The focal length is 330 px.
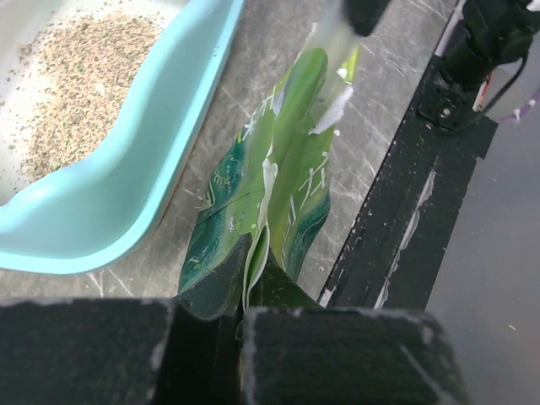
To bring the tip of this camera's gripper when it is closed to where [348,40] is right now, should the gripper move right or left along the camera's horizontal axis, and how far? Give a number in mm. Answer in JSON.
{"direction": "right", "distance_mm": 56}

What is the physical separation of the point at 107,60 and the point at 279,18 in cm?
26.4

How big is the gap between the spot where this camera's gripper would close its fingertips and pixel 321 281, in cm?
27.0

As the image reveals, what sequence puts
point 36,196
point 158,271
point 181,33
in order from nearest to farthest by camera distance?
point 36,196, point 181,33, point 158,271

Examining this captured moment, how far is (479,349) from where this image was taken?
1.254ft

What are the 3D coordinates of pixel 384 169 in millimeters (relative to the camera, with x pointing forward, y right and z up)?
(446, 156, 48)

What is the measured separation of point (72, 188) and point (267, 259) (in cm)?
19.3

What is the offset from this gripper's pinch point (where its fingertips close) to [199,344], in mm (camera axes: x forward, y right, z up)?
(-102, -4, -2)

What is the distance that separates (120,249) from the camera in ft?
0.98

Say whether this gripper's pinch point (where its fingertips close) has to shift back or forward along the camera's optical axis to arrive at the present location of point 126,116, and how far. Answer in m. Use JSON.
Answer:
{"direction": "forward", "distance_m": 0.120}

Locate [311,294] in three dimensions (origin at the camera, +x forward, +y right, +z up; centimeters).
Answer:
(39.4, 5.1, -10.7)

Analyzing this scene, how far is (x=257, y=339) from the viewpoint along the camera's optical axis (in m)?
0.03

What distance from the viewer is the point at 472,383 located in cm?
37.2

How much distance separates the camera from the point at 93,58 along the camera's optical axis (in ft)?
1.52

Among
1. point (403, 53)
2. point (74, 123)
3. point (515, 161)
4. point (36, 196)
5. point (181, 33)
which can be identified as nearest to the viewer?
point (36, 196)

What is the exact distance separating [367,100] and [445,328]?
317 millimetres

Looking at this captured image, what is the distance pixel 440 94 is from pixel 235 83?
296 millimetres

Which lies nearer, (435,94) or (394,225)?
(394,225)

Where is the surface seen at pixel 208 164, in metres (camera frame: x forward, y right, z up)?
(0.434, -0.079, 0.053)

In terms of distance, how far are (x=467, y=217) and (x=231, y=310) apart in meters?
0.45

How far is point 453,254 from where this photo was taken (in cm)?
41.3

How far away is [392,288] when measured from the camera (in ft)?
1.30

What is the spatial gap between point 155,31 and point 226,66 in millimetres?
119

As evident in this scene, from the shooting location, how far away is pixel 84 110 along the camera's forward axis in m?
0.43

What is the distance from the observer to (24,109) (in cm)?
43.8

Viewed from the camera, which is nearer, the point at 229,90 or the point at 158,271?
the point at 158,271
